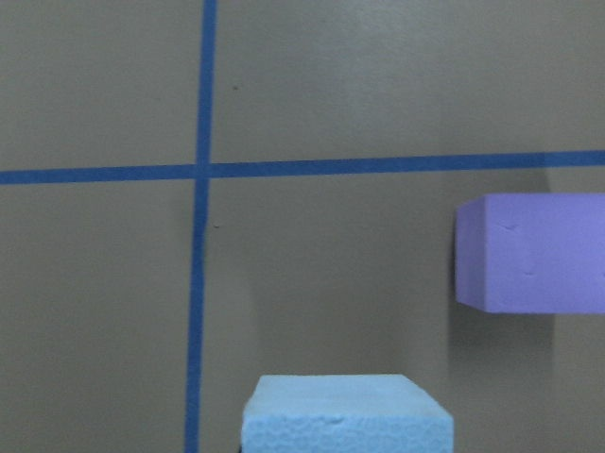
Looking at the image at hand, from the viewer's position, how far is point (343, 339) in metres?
0.282

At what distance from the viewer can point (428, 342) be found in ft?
0.907

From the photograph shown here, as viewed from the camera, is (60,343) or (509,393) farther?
(60,343)

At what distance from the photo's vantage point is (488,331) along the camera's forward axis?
0.274m

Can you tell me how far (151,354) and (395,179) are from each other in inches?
7.87

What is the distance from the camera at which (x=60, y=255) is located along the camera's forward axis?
304 mm

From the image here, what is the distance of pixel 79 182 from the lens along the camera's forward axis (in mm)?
307

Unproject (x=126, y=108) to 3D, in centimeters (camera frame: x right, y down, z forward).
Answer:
(-12.5, -8.3, 30.8)

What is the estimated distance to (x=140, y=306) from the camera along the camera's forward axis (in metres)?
0.296

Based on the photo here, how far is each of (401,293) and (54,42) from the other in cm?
30.4

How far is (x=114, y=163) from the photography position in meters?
0.305

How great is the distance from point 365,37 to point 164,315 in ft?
0.764

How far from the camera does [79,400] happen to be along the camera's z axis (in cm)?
29.4

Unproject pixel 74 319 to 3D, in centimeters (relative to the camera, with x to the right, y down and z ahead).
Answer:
(-15.7, 6.5, 29.9)

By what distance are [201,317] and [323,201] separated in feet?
0.369

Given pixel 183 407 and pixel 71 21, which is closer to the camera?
pixel 183 407

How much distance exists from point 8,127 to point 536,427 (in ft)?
1.344

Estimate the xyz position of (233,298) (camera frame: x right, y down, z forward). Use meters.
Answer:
(-0.046, 0.049, 0.290)

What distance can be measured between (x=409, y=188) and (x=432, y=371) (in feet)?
0.386

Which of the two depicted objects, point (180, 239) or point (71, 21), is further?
point (71, 21)

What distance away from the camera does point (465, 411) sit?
0.890 feet
